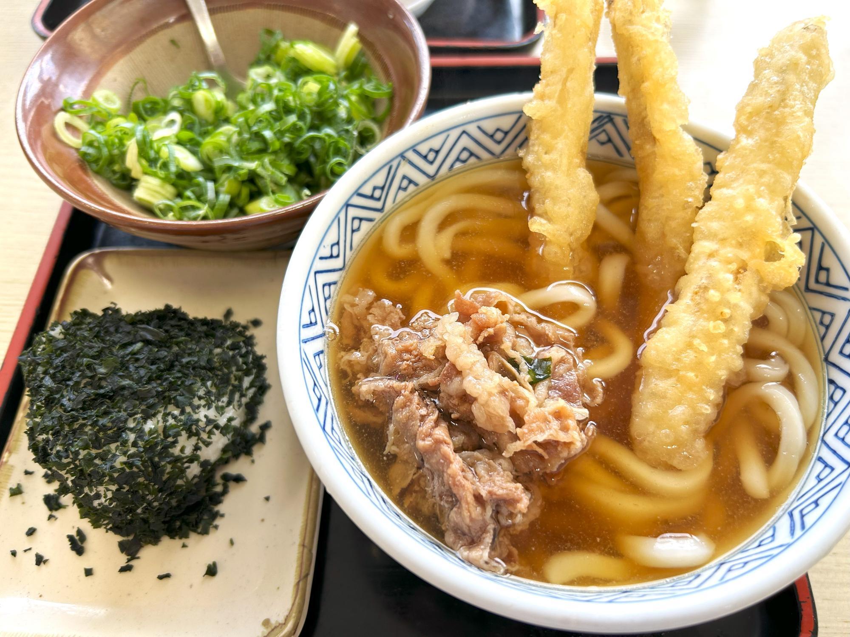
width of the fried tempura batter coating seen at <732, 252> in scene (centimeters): 3
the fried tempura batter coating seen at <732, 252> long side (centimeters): 15
